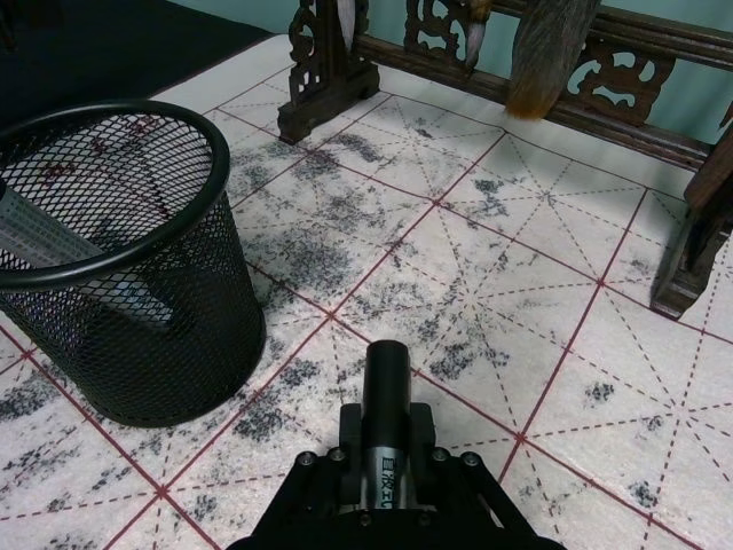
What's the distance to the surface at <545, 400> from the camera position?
19.1 centimetres
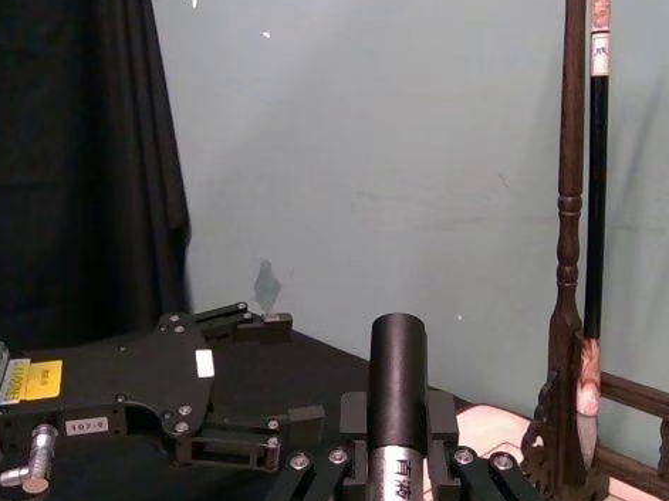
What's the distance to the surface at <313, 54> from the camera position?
61.0 centimetres
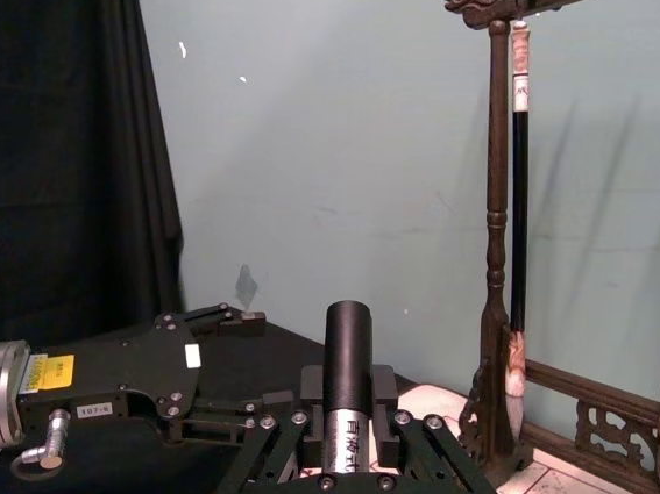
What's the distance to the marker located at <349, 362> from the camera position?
15.3 centimetres
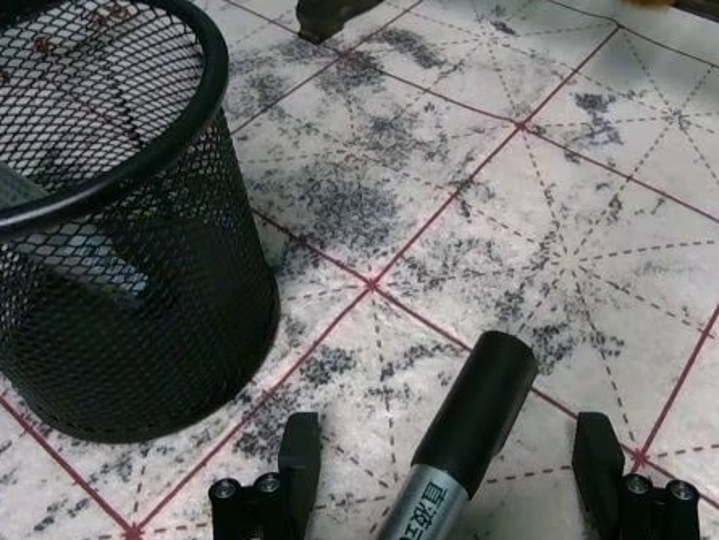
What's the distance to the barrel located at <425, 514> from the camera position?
15.9 centimetres
